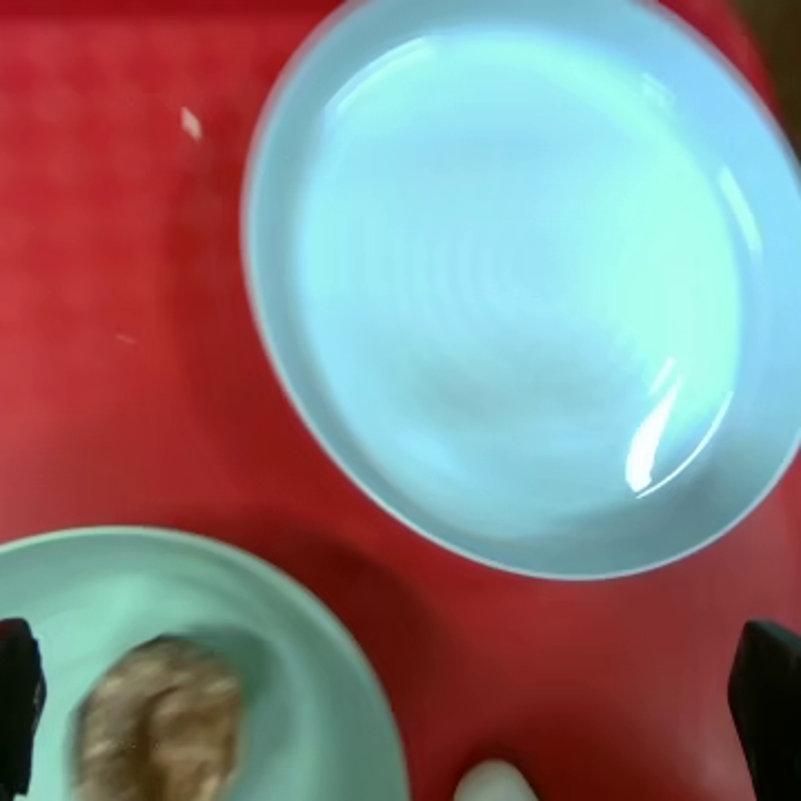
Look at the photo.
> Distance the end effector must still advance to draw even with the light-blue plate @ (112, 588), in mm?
approximately 65 millimetres
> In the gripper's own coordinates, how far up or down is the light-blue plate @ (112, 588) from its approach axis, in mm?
down: 45 millimetres
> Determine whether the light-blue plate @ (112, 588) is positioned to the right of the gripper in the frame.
no
